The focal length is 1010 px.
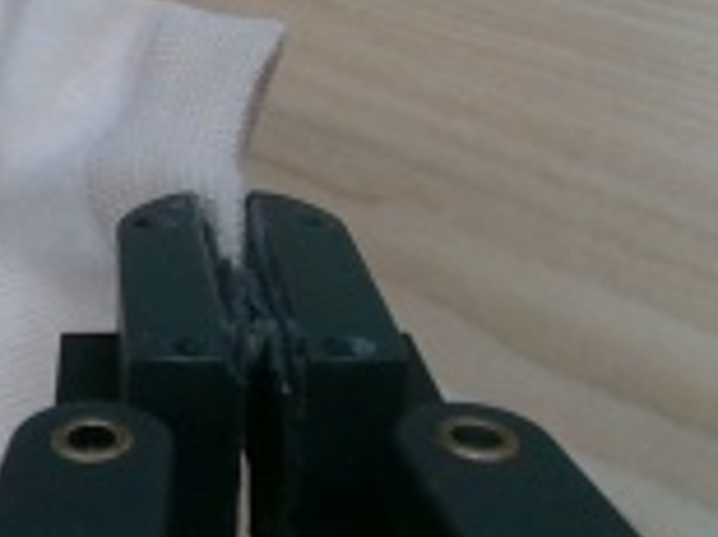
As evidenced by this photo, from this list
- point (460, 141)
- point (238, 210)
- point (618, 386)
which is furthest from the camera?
point (460, 141)

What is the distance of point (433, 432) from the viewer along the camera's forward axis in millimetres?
75

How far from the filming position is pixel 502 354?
18.7 cm

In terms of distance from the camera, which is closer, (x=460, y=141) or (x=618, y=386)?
(x=618, y=386)

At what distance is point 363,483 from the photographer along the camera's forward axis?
78mm

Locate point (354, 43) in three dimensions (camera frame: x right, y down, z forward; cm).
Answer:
(-0.2, -5.0, 22.8)

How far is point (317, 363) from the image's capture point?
7.5 cm

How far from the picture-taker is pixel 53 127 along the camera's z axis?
115 millimetres

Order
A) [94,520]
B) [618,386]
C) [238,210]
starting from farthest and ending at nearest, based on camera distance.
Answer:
[618,386], [238,210], [94,520]

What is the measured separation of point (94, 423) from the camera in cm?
7.0

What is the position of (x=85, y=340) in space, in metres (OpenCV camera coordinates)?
(-0.024, 0.006, 0.087)

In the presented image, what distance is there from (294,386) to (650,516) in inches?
4.35

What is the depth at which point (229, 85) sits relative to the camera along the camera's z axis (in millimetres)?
110

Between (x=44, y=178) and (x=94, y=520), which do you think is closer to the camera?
(x=94, y=520)

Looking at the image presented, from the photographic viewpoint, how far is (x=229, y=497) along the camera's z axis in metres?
0.078

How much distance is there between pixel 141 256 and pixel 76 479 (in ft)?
0.090

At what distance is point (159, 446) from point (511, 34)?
0.179m

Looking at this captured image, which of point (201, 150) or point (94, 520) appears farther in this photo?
point (201, 150)

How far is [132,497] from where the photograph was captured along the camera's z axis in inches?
2.49

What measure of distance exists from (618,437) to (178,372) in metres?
0.119

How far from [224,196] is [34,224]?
26 millimetres

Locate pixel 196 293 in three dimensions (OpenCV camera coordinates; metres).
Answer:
(-0.014, 0.002, 0.084)
